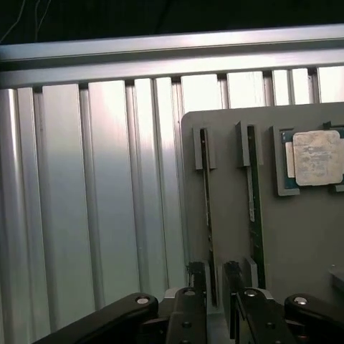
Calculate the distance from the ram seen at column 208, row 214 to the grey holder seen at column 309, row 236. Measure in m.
~0.088 meters
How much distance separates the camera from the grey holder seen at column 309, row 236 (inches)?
It's 8.9 inches away.
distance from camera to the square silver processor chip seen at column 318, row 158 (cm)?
21.5 centimeters from the camera.
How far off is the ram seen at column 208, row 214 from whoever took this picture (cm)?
Roughly 22.8 centimeters.
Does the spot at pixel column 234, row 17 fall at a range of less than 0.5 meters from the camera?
No
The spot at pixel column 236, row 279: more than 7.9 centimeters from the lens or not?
Yes
